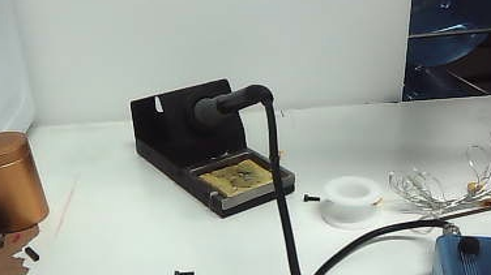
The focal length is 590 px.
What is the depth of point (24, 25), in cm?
64.0
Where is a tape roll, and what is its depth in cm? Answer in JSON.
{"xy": [351, 197], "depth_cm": 49.1}
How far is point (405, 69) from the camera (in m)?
0.751
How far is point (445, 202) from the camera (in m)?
0.501
